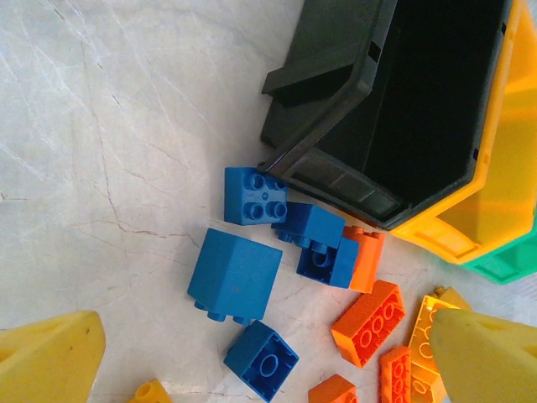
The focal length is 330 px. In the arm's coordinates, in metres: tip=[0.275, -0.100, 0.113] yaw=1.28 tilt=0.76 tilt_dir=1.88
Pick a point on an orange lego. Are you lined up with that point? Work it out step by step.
Orange lego: pixel (373, 315)
Spot straight below the gripper: (150, 264)
Offset right in the picture ≈ 0.166 m
Offset up in the picture ≈ -0.063 m
Picture right, in the arm's axes = (cos(yaw), sin(yaw)) = (cos(1.28), sin(1.28)) = (0.287, 0.958)
Picture up, in the arm's axes = (-sin(yaw), cos(yaw)) = (-0.958, 0.287)
Move = offset right × picture right + offset up × picture up = 0.166 × (0.287, 0.958) + (-0.063) × (-0.958, 0.287) = (0.108, 0.141) m
New position = tip + move = (0.275, -0.100) + (0.108, 0.141) = (0.383, 0.041) m
Length of the move = √(0.108² + 0.141²) = 0.178 m
Lined up (within 0.02 m)? 0.178 ≥ 0.02, so no
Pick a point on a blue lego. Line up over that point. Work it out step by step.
Blue lego: pixel (260, 357)
Spot straight below the gripper: (150, 264)
Offset right in the picture ≈ 0.055 m
Offset up in the picture ≈ -0.060 m
Picture right, in the arm's axes = (cos(yaw), sin(yaw)) = (cos(1.28), sin(1.28)) = (0.287, 0.958)
Picture up, in the arm's axes = (-sin(yaw), cos(yaw)) = (-0.958, 0.287)
Move = offset right × picture right + offset up × picture up = 0.055 × (0.287, 0.958) + (-0.060) × (-0.958, 0.287) = (0.073, 0.035) m
New position = tip + move = (0.275, -0.100) + (0.073, 0.035) = (0.348, -0.065) m
Length of the move = √(0.073² + 0.035²) = 0.081 m
Already lined up (within 0.02 m)? 0.081 ≥ 0.02, so no
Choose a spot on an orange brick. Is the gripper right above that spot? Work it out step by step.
Orange brick: pixel (396, 361)
Spot straight below the gripper: (150, 264)
Offset right in the picture ≈ 0.212 m
Offset up in the picture ≈ -0.119 m
Picture right, in the arm's axes = (cos(yaw), sin(yaw)) = (cos(1.28), sin(1.28)) = (0.287, 0.958)
Picture up, in the arm's axes = (-sin(yaw), cos(yaw)) = (-0.958, 0.287)
Move = offset right × picture right + offset up × picture up = 0.212 × (0.287, 0.958) + (-0.119) × (-0.958, 0.287) = (0.175, 0.169) m
New position = tip + move = (0.275, -0.100) + (0.175, 0.169) = (0.450, 0.069) m
Length of the move = √(0.175² + 0.169²) = 0.243 m
Lined up (within 0.02 m)? 0.243 ≥ 0.02, so no
